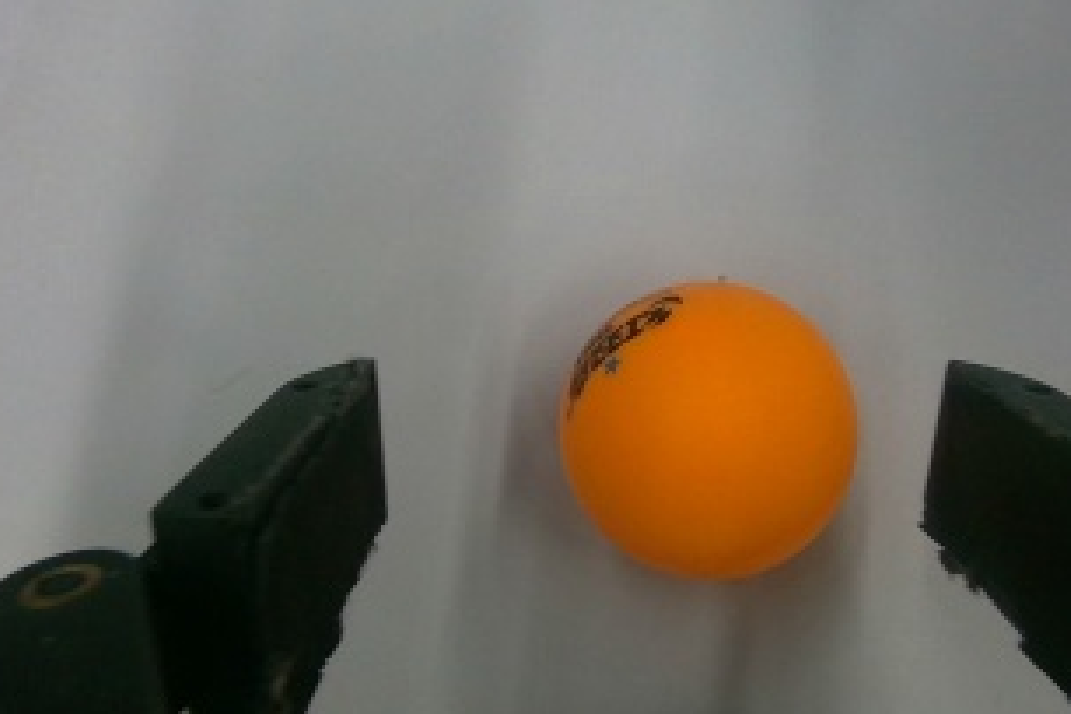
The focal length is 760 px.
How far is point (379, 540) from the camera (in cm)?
12.7
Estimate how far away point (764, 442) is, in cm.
9.0
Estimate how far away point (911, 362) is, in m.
0.13
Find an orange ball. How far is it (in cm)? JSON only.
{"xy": [708, 428], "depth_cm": 8.9}
